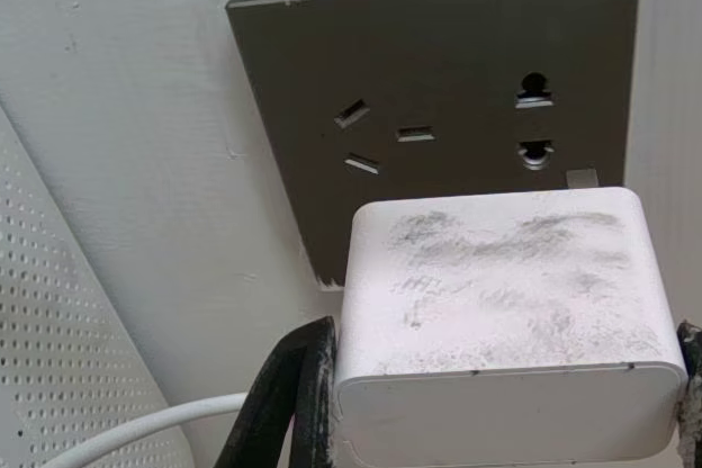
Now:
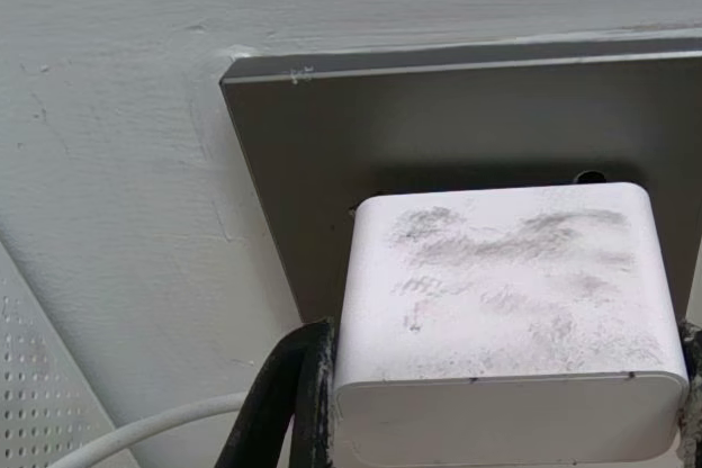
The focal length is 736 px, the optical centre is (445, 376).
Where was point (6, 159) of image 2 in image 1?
[41, 88]
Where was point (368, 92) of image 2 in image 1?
[347, 11]
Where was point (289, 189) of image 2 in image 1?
[284, 101]
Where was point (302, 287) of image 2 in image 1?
[296, 193]
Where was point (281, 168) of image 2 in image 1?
[277, 82]
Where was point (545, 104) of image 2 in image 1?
[490, 16]
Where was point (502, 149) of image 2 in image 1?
[458, 57]
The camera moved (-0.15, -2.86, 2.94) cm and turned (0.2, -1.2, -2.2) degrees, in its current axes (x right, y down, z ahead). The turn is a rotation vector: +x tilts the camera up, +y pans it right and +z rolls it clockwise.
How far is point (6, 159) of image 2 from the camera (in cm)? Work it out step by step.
In image 1: (41, 88)
Lens distortion: small
With the camera's turn undone = (41, 88) rotated by (-0.2, 1.2, 2.2) degrees = (72, 79)
Disparity in y = 79 - 159 = -80 px
Pixels from centre = 79 - 376 = -297 px
Depth = (focal length * move down - pixels from centre * move ahead) / disparity = (736 * (-2.86) - (-297) * 2.94) / (-80) = (-2104.96 - (-873.18)) / (-80) = -1231.78 / (-80) = 15.4 cm
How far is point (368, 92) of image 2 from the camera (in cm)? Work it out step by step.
In image 1: (347, 11)
Lens distortion: small
With the camera's turn undone = (347, 11) rotated by (-0.2, 1.2, 2.2) degrees = (377, 12)
Disparity in y = 12 - 92 = -80 px
Pixels from centre = 12 - 376 = -364 px
Depth = (focal length * move down - pixels from centre * move ahead) / disparity = (736 * (-2.86) - (-364) * 2.94) / (-80) = (-2104.96 - (-1070.16)) / (-80) = -1034.8 / (-80) = 12.9 cm
